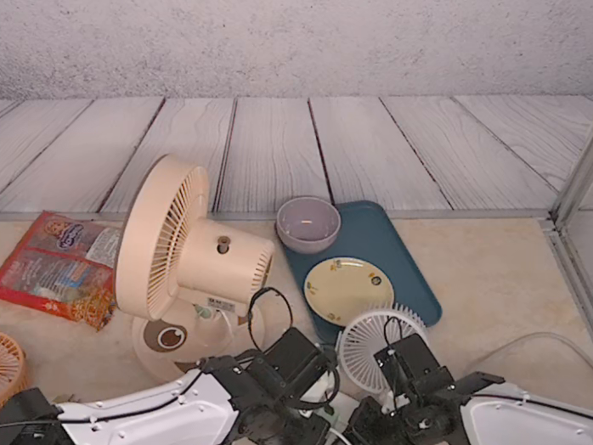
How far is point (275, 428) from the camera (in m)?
0.718
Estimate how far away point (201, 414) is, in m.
0.583
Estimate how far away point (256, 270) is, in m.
0.849
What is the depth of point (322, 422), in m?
0.768
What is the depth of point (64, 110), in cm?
109.7
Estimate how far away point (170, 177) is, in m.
0.837
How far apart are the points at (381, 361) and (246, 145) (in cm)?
52.1
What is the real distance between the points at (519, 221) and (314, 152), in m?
0.433
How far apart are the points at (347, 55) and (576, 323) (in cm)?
58.9
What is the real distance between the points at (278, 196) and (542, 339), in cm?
52.3
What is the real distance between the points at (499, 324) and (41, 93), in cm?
86.0
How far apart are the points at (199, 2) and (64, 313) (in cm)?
54.1
